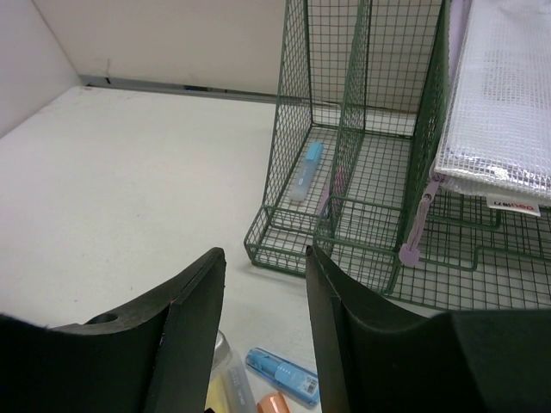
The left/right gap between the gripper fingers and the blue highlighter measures 0.052 m right.
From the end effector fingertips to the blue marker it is 0.234 m.
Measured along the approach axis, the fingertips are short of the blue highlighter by 0.298 m.
